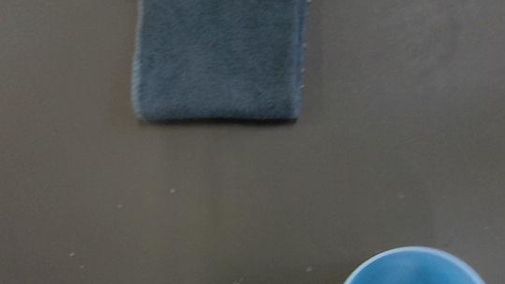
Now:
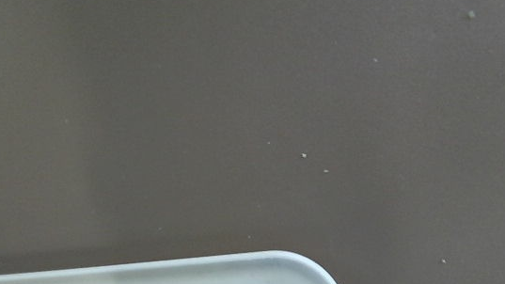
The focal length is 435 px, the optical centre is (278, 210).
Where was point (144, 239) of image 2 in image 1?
out of view
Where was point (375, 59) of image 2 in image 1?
[120, 205]
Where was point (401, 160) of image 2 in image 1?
[125, 268]
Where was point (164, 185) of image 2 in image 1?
out of view
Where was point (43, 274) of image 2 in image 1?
out of view
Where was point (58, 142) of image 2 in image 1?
out of view
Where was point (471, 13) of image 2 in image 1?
[173, 190]
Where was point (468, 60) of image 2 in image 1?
[169, 216]
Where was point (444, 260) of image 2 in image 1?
out of view
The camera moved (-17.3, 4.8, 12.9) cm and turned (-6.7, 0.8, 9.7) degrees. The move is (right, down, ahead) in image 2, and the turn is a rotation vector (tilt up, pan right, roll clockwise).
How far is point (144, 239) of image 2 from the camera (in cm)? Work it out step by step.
Match in image 1: out of view, so can't triangulate
Estimated depth ≈ 23.1 cm
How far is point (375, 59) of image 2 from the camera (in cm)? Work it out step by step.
Match in image 1: (120, 205)
Lens distortion: small
With the camera's turn undone = (120, 205) rotated by (6.7, -0.8, -9.7) degrees = (109, 182)
Parallax in x = 109 - 375 = -266 px
Pixels from centre = 109 - 278 = -169 px
Depth = (focal length * move right - pixels from centre * move ahead) / parallax = (435 * (-17.3) - (-169) * 12.9) / (-266) = (-7525.5 - (-2180.1)) / (-266) = -5345.4 / (-266) = 20.1 cm
